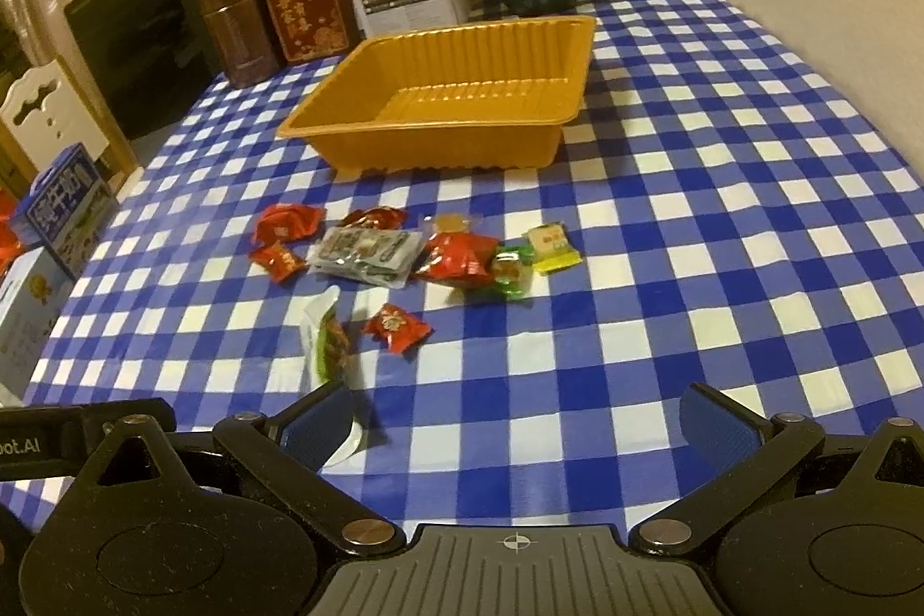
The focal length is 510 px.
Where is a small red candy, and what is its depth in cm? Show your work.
Location: (395, 327)
Edges: (376, 312), (418, 345)
Span in pixels = √((418 - 376)² + (345 - 312)²) = 53 px
Real span ≈ 3.4 cm
Distance = focal length · real span / span in pixels = 510 · 3.4 / 53 = 32.7 cm
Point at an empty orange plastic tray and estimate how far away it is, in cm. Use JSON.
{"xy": [449, 139], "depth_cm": 40.1}
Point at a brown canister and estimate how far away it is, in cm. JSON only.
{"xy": [236, 29], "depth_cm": 62.4}
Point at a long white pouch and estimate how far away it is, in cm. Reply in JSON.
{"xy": [327, 337], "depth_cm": 29.9}
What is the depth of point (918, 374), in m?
0.232
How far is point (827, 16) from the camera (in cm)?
43.1
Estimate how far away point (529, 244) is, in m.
0.347
